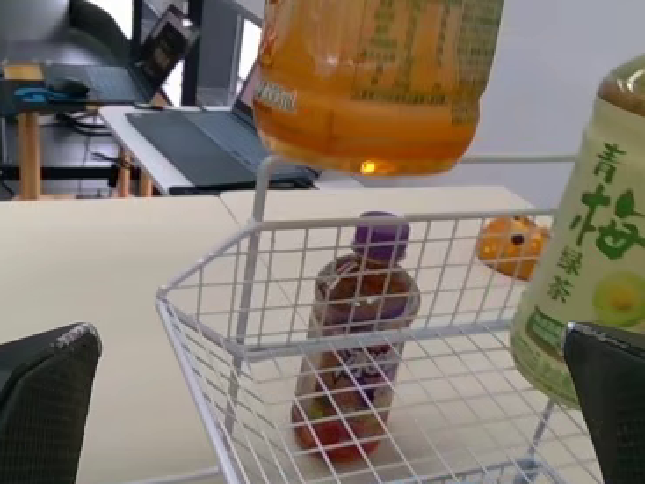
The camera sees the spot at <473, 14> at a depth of 175 mm.
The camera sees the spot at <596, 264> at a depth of 233 mm.
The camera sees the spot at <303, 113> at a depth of 176 mm.
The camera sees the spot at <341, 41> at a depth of 168 mm.
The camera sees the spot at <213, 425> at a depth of 179 mm.
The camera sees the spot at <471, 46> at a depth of 178 mm.
